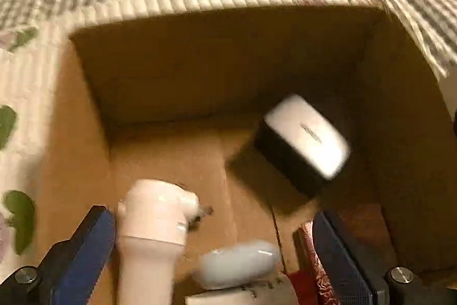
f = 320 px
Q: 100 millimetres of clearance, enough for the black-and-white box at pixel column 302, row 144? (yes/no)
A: yes
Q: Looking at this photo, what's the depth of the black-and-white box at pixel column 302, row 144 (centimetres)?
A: 21.0 centimetres
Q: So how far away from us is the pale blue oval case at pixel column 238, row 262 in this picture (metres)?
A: 0.164 metres
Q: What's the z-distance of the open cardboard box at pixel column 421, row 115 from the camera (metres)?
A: 0.171 metres
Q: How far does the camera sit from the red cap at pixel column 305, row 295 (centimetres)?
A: 16.2 centimetres
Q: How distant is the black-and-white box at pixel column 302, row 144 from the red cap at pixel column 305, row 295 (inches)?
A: 3.9 inches
